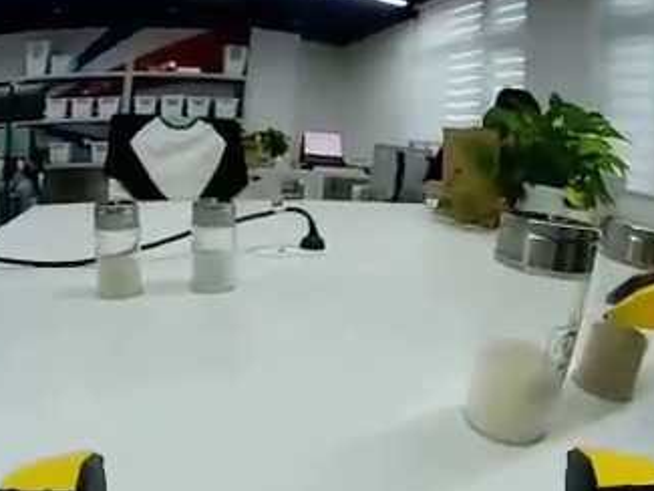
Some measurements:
Who's farther from the camera here, pixel (208, 153) or pixel (81, 55)?
pixel (81, 55)
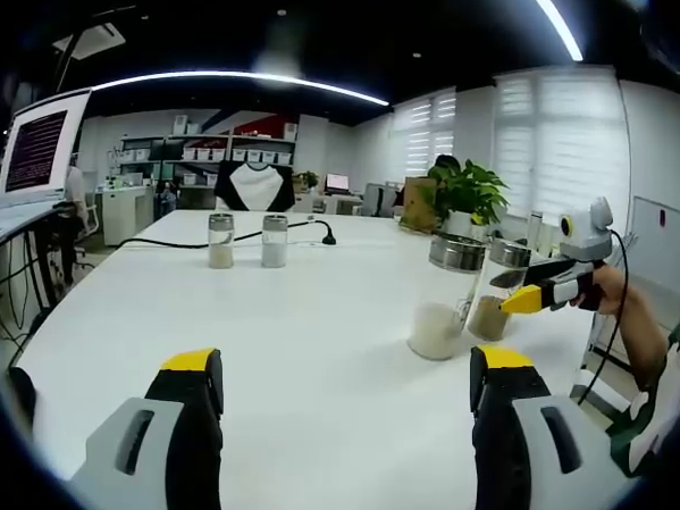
Who's farther from the camera here, pixel (249, 415) or pixel (489, 130)?
pixel (489, 130)
